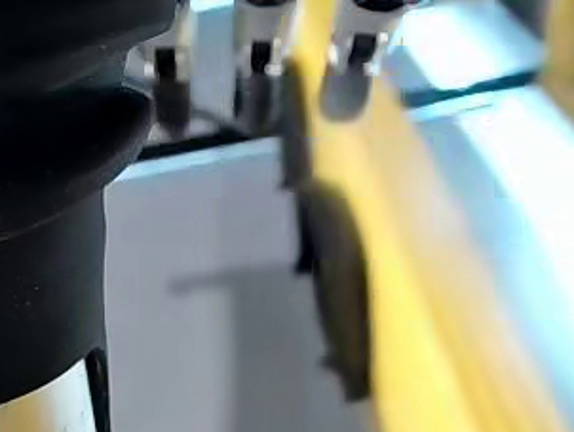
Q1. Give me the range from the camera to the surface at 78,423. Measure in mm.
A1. 91 mm

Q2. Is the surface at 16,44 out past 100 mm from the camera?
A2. no

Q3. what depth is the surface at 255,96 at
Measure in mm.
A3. 193 mm

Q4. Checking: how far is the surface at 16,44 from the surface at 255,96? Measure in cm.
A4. 14.3 cm

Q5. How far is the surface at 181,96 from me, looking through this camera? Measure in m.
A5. 0.165 m

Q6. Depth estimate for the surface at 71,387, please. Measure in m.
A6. 0.087 m

